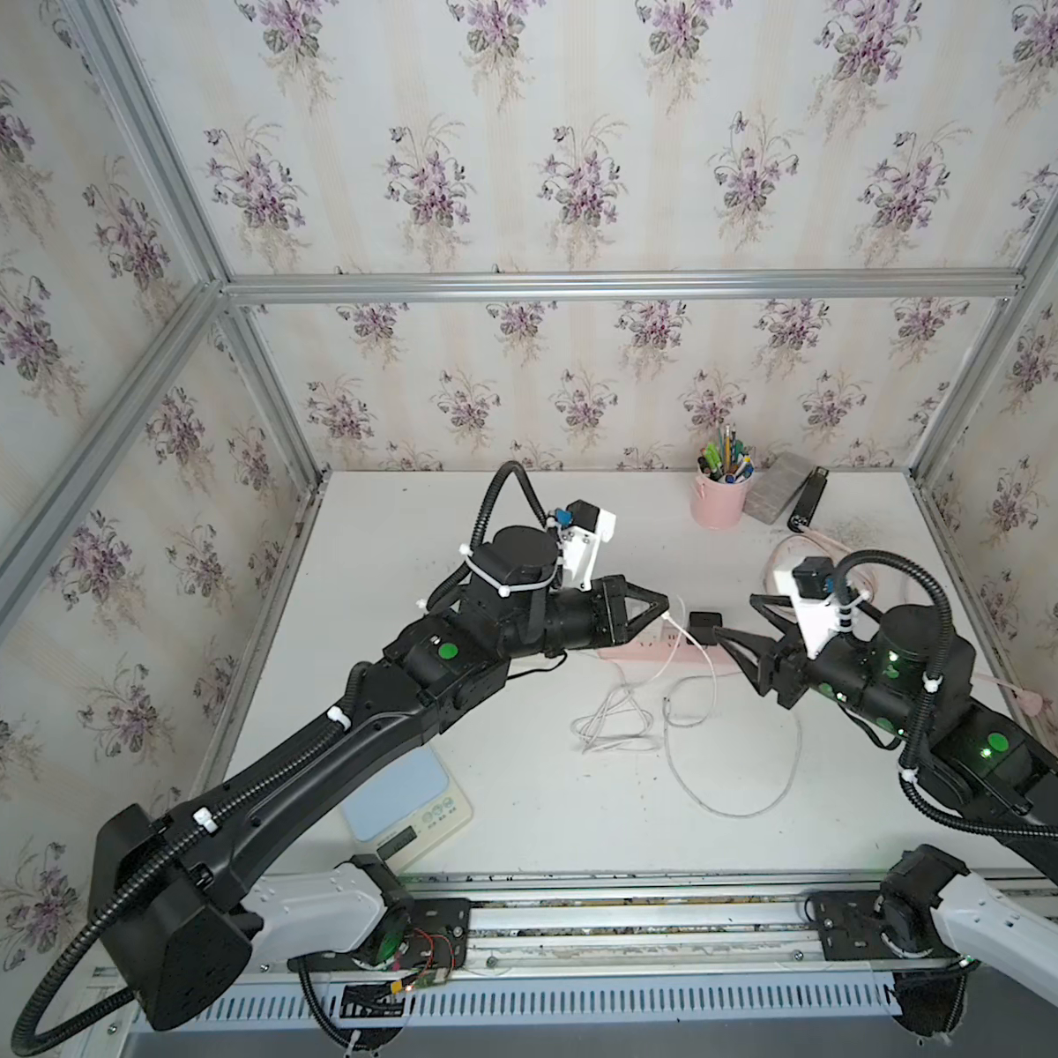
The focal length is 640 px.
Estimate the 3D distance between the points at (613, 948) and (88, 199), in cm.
103.3
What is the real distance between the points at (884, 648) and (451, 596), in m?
0.362
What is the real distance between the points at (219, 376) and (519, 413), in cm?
47.0
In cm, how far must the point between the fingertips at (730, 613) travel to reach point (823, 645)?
11.1
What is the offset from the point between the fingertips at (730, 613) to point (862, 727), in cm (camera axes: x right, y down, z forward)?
10.8, 9.8, -8.1
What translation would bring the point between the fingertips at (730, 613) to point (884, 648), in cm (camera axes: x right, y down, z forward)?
9.1, 0.8, -16.7
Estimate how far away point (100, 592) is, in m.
0.748
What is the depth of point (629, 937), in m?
0.753
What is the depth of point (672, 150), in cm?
85.7
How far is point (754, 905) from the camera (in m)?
0.774
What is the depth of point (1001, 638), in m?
1.053
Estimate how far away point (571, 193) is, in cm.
89.7
